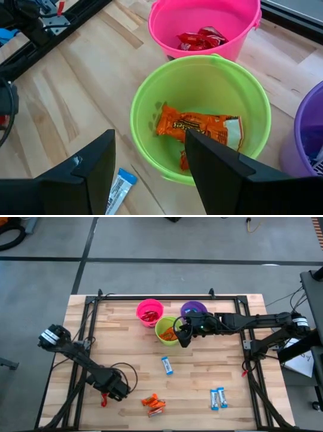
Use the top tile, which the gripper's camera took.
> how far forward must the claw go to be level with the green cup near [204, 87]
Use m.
About 0.173 meters.
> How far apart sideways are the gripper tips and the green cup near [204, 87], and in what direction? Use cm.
Right: 8.4 centimeters.
